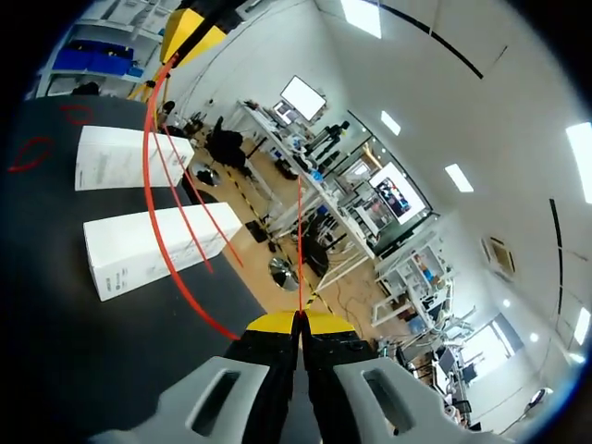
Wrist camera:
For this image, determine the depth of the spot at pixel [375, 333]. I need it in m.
Close to 2.403 m.
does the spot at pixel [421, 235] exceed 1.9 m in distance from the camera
yes
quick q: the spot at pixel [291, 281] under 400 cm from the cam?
yes
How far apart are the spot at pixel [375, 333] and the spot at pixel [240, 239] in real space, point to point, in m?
My estimate is 2.296 m.
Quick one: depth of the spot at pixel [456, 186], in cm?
288.7 cm, roughly.
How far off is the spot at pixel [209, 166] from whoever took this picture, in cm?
Somewhere near 200.5 cm.
